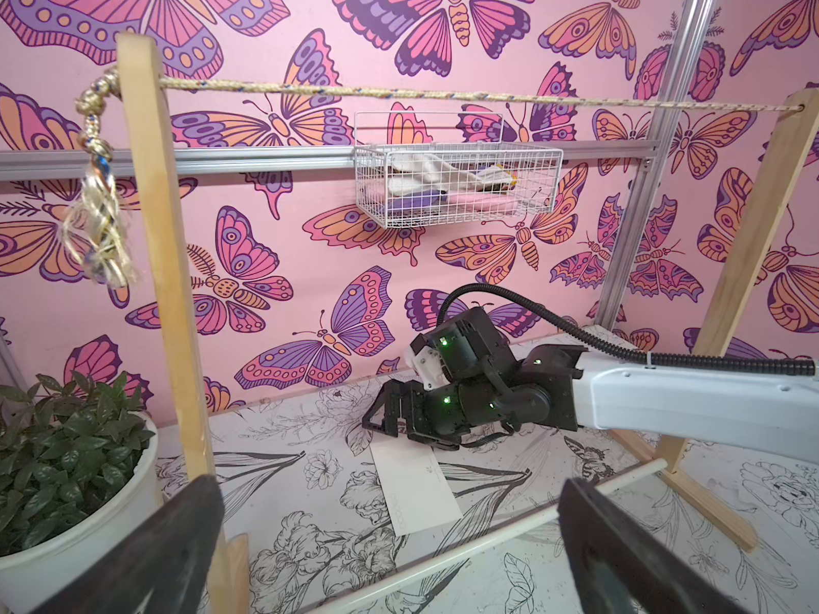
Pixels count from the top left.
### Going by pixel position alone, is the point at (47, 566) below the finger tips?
yes

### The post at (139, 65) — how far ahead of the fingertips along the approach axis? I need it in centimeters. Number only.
9.2

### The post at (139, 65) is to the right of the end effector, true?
no

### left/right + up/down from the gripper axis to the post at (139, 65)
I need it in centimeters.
9.5 to the left, 10.4 up

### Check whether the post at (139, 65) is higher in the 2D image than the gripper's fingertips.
yes

